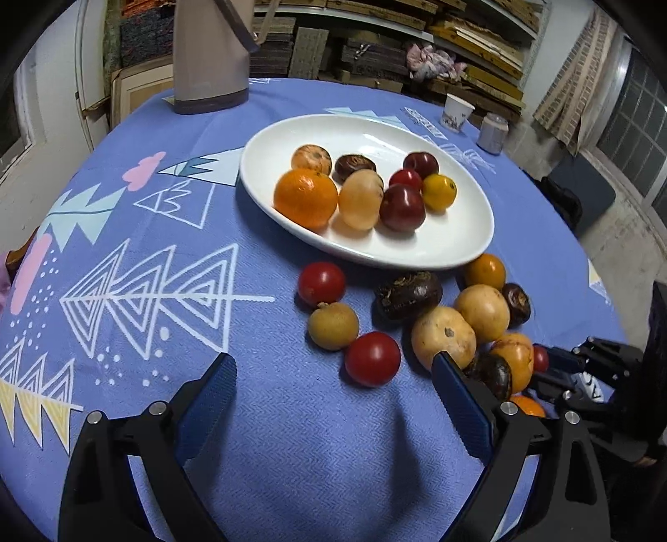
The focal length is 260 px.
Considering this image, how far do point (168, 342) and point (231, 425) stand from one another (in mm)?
64

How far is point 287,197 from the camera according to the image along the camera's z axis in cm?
16.4

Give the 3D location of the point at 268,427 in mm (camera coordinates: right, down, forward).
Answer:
(-36, 77, 119)

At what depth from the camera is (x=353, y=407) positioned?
0.136m

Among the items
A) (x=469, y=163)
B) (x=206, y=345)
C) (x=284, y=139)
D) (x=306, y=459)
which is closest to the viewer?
(x=306, y=459)

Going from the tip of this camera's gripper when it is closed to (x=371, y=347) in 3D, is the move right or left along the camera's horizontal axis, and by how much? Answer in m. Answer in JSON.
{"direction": "right", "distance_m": 0.020}

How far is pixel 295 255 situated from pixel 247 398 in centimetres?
10.7

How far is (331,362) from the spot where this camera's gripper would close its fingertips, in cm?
2.3

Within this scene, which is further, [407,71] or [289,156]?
[407,71]

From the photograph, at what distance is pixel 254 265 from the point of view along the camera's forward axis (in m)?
0.179

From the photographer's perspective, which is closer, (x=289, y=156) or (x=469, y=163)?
(x=289, y=156)

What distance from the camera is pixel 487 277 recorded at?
0.583ft

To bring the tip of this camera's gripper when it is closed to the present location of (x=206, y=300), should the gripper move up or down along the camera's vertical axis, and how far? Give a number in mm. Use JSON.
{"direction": "up", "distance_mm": 24}

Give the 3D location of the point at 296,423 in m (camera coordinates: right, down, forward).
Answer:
(-0.021, 0.076, 0.125)

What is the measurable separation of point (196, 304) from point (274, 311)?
5.4cm

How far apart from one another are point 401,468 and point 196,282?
7.01 inches

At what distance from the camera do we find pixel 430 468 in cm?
11.7

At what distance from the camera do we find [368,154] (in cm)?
29.1

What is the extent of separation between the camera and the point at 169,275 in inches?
6.29

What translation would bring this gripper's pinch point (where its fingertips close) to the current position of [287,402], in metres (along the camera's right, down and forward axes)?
(-0.026, 0.031, 0.000)

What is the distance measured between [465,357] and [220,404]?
0.135 meters

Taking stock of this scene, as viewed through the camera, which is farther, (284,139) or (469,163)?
(469,163)

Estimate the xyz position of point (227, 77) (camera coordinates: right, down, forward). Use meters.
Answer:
(-0.190, -0.365, 0.315)

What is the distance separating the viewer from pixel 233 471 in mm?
101

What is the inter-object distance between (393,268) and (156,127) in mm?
447

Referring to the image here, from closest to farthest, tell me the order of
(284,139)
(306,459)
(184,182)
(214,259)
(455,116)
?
(306,459) < (214,259) < (184,182) < (284,139) < (455,116)

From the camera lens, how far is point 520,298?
18.2 centimetres
